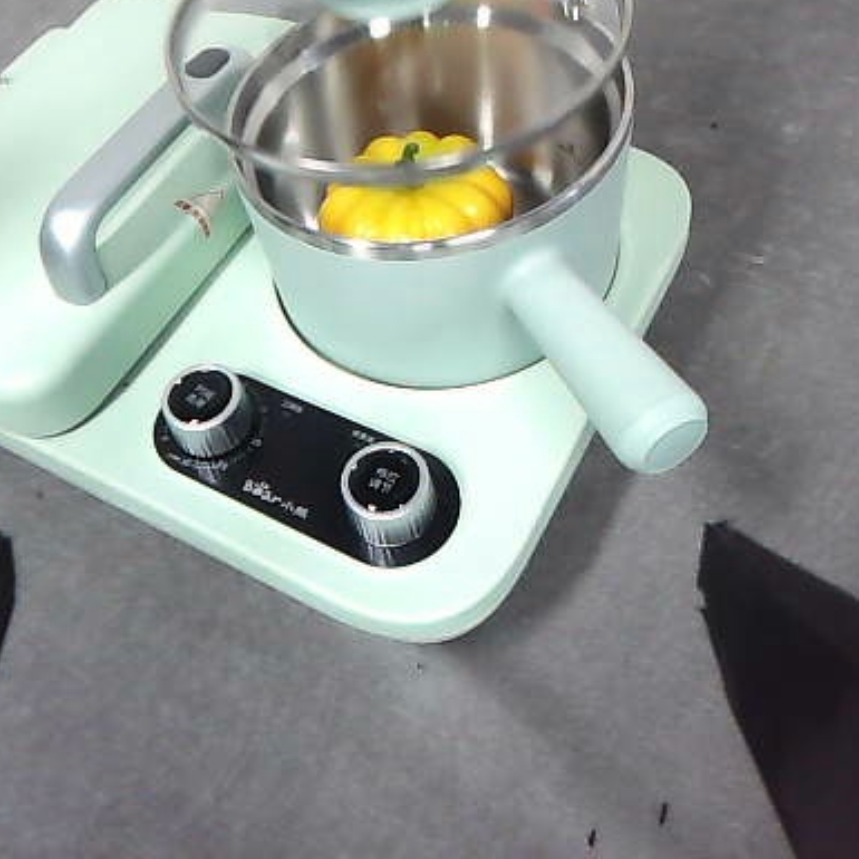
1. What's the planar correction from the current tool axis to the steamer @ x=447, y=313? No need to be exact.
3 cm right, 6 cm down
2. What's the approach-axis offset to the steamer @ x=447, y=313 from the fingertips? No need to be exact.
~24 cm
